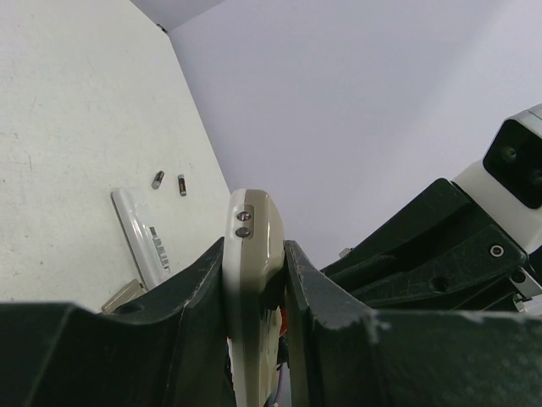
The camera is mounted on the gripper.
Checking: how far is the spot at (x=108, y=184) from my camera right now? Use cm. 40.1 cm
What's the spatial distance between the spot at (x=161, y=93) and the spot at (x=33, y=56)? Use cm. 31.3 cm
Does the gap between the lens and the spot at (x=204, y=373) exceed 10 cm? No
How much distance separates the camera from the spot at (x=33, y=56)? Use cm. 36.1 cm
